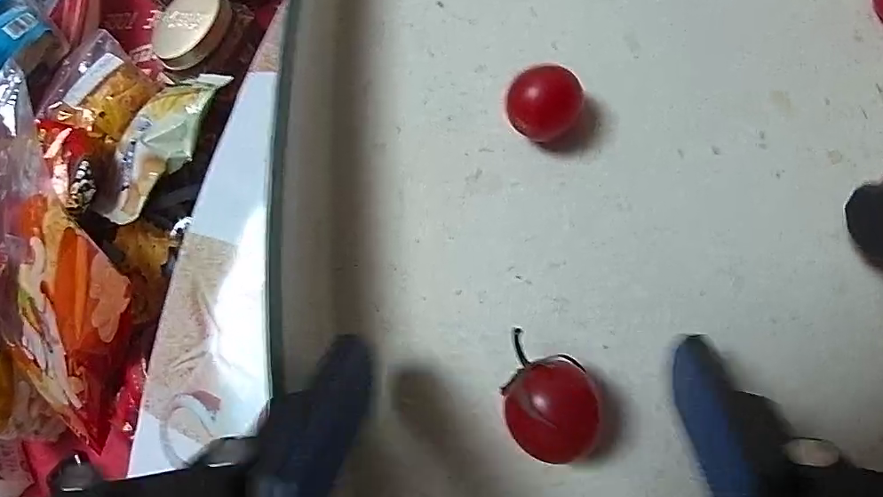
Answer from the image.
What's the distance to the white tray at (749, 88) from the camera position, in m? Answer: Estimated at 0.15 metres.
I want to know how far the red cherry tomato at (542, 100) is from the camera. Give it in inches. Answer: Close to 5 inches.
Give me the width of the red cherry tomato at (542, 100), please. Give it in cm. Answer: I'd put it at 2 centimetres.
